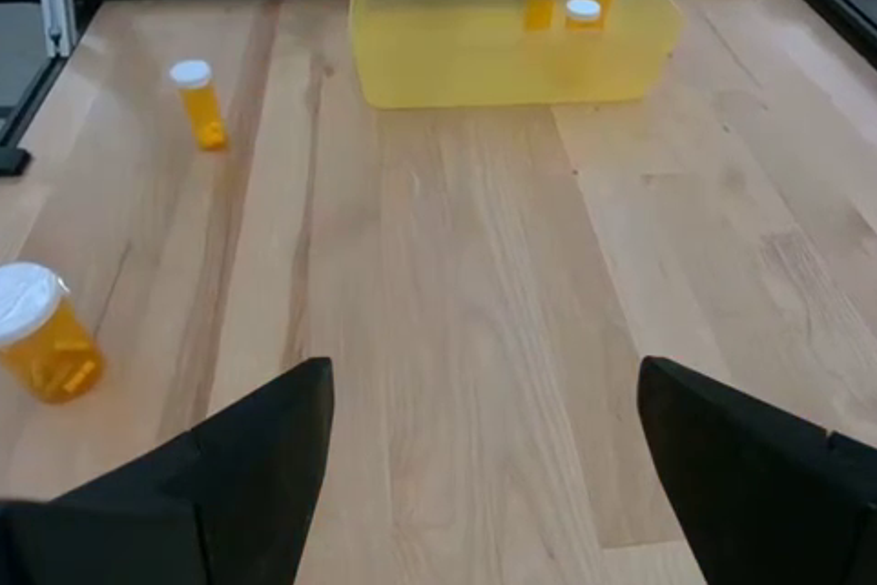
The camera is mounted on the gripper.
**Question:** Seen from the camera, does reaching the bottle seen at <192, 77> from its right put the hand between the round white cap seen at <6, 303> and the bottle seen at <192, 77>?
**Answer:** No

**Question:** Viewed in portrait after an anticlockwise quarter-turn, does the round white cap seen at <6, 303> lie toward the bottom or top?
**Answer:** Bottom

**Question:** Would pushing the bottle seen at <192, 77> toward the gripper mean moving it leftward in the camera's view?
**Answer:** No

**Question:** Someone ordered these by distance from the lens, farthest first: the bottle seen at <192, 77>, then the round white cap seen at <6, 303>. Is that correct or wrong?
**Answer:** Correct

